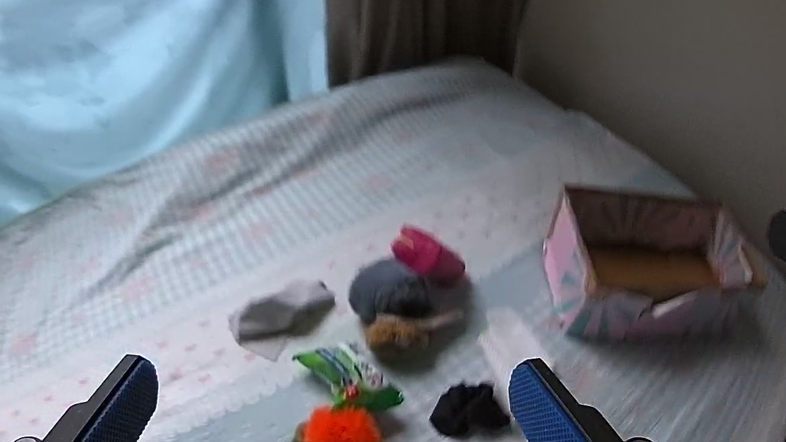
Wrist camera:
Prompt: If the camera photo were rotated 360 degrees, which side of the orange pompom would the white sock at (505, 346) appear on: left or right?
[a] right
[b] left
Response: [a] right

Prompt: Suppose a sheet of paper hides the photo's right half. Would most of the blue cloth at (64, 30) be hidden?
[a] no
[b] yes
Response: [a] no

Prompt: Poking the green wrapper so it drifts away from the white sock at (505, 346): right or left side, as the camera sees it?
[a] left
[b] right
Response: [b] right

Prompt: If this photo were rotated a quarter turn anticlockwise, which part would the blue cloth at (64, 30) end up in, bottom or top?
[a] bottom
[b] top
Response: [a] bottom

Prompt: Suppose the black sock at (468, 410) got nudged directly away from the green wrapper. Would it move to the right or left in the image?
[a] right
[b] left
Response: [a] right

